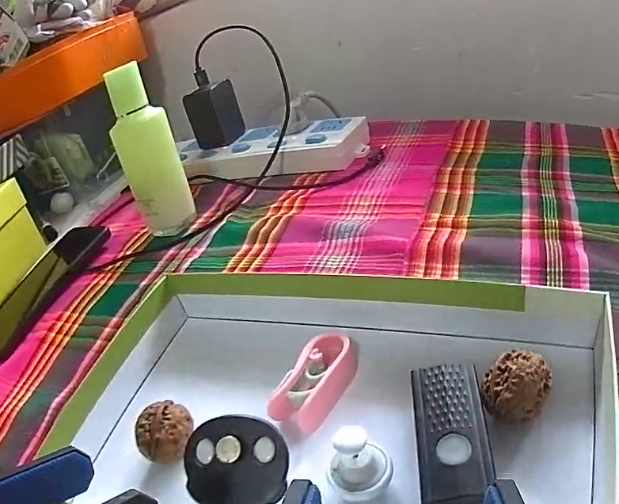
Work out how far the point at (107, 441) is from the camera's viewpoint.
23.3 cm
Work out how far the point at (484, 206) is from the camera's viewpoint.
33.0 cm
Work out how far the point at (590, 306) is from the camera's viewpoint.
18.7 cm
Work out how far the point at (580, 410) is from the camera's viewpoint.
17.3 cm
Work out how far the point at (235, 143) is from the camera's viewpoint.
50.2 cm
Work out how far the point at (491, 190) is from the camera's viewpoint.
34.6 cm
